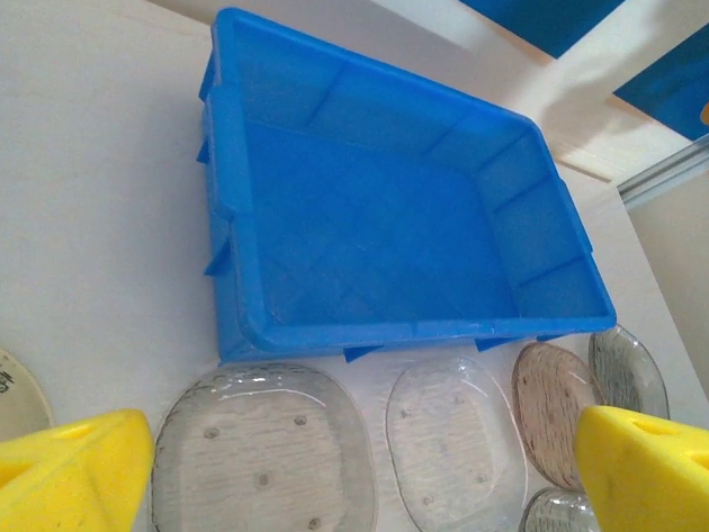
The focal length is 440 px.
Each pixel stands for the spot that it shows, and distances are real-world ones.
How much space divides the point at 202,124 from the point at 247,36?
0.282 feet

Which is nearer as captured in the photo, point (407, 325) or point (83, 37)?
point (407, 325)

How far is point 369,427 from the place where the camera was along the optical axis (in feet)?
1.112

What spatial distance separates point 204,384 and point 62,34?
0.290 metres

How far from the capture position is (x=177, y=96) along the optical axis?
1.215ft

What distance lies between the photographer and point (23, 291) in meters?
0.255

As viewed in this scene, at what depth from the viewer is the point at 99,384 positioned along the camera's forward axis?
25.7 centimetres

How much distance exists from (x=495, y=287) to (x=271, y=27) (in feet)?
1.090

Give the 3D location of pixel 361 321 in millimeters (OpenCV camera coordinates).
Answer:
(6, 46, 370)

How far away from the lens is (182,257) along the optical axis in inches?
12.43

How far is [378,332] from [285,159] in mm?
206

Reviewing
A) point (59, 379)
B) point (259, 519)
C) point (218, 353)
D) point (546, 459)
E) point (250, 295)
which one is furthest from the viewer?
point (546, 459)

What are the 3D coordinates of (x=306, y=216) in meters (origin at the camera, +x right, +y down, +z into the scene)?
(-0.041, -0.043, 0.382)

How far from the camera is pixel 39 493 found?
0.210 ft

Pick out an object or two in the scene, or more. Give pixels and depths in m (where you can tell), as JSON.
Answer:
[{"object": "blue plastic bin", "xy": [388, 210], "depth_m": 0.441}, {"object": "clear plates", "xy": [262, 452]}]

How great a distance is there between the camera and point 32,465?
0.070 m

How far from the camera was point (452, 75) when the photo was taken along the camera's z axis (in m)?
0.538

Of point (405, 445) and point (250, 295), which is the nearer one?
point (250, 295)
